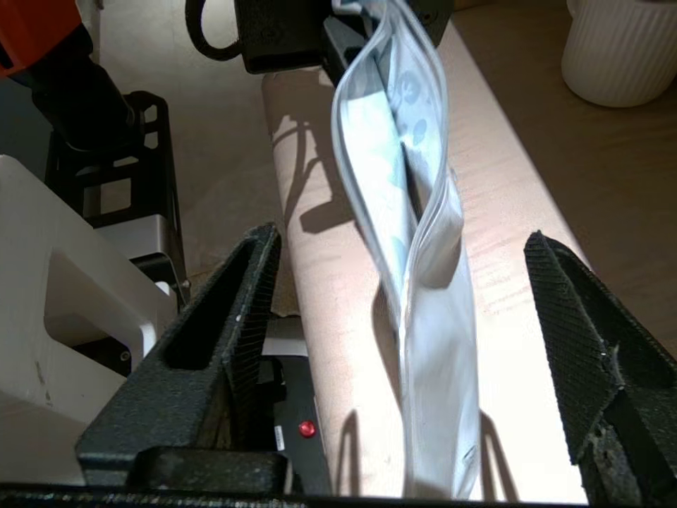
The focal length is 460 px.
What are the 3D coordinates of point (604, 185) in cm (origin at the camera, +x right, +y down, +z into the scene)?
(20.7, -5.4, 33.9)

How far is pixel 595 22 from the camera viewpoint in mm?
329

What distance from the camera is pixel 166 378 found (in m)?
0.07

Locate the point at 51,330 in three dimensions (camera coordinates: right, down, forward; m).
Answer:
(-0.249, 0.066, 0.407)

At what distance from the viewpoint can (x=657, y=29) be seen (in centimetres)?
30.5

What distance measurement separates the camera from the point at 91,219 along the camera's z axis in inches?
21.21

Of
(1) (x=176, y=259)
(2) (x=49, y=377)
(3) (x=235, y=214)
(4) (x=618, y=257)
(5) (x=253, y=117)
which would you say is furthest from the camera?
(5) (x=253, y=117)

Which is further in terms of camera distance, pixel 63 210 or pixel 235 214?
pixel 235 214

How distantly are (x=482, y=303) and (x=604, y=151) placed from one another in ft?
0.56

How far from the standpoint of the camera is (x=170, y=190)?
567 mm

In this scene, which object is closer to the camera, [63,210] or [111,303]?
[63,210]

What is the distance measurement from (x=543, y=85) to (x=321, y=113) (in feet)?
0.68

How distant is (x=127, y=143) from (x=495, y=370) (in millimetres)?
519

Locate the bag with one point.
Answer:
(421, 281)

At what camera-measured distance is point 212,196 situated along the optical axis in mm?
1491

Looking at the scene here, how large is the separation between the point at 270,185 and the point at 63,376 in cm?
122.2

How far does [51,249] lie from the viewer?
29.6cm

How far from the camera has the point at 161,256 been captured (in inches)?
19.73
